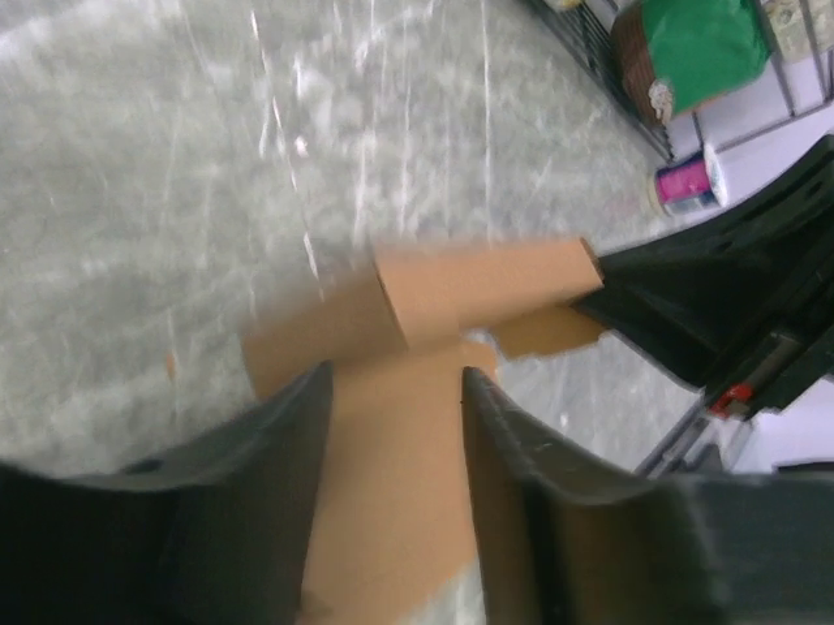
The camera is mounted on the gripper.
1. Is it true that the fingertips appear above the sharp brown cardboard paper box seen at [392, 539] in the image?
Yes
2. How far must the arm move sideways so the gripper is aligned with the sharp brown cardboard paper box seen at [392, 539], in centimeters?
Left 0.4 centimeters
